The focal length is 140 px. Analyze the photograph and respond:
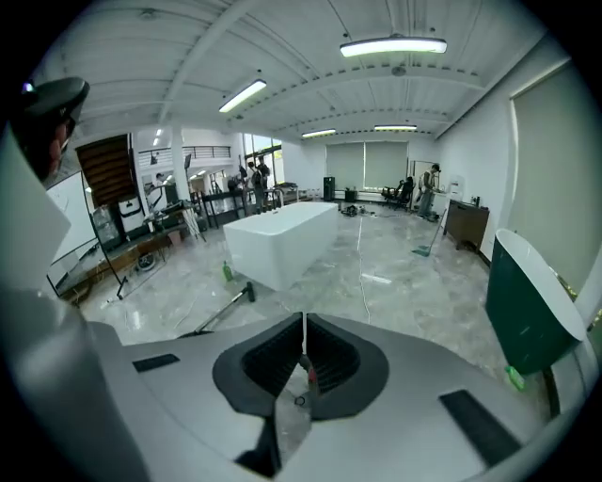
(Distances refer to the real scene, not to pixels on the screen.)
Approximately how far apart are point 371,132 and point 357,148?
847mm

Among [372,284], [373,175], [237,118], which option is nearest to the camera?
[372,284]

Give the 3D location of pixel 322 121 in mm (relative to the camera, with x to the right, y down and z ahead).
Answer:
(629, -3935, 3761)

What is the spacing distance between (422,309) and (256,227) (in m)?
1.67

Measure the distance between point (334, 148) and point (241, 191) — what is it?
4.51 m

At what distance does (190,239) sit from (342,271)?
131.60 inches

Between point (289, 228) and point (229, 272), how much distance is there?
0.90m

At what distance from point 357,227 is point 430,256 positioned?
1520 millimetres

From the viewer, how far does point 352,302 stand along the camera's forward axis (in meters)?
1.15

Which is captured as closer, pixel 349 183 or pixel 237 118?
pixel 237 118

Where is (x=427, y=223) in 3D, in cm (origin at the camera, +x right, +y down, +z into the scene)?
(337.1, -52.9, 309.1)

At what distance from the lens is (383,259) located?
68.07 inches

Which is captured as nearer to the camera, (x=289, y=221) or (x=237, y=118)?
(x=289, y=221)

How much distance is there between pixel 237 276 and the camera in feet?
5.14

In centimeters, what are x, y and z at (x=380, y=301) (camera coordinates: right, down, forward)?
(69.2, 52.2, 112.0)

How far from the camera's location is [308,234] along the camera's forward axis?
57.89 inches

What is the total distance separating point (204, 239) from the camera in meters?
2.71

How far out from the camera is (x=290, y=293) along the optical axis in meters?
1.29

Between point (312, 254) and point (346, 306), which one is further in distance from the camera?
point (312, 254)

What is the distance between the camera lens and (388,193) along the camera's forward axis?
199.14 inches

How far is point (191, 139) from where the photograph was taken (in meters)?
5.26

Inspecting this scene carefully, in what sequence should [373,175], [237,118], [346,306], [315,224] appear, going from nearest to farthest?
[346,306] < [315,224] < [237,118] < [373,175]

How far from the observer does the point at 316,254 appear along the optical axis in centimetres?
175.0
